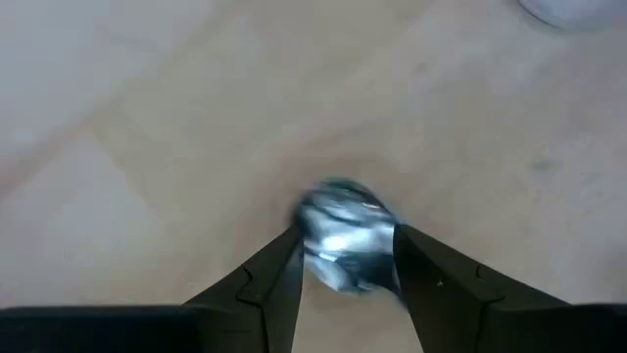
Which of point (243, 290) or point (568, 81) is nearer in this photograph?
point (243, 290)

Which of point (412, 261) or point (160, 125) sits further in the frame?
point (160, 125)

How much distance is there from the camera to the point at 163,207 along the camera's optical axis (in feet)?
0.417

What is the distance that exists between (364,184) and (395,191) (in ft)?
0.040

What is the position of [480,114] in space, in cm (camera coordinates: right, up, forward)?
(6.4, 2.5, 12.3)

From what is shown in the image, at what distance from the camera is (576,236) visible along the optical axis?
0.124 m

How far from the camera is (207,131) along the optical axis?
12.5 centimetres

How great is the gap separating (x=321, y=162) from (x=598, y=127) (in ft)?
0.354

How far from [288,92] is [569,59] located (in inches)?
4.29

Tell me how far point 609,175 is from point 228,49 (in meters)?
0.156

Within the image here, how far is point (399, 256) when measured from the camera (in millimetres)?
98

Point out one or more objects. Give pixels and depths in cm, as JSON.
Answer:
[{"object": "silvery spoon bowl", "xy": [345, 235], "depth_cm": 11.5}]

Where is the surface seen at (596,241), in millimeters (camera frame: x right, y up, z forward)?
(111, -24, 124)

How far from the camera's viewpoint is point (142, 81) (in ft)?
0.407

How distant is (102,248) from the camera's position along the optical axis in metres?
0.128

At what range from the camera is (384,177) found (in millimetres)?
125

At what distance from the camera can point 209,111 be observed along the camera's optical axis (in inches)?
4.90

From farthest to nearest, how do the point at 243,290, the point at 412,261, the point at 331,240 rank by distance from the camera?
the point at 331,240 > the point at 412,261 > the point at 243,290
